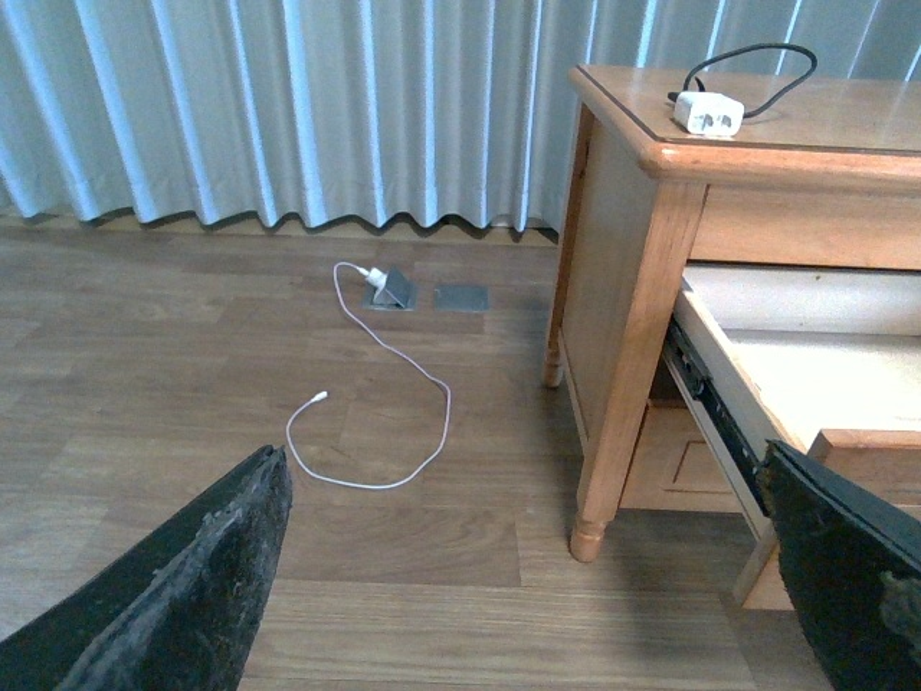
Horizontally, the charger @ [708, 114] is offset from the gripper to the right.
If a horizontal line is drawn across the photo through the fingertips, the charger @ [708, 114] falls above it.
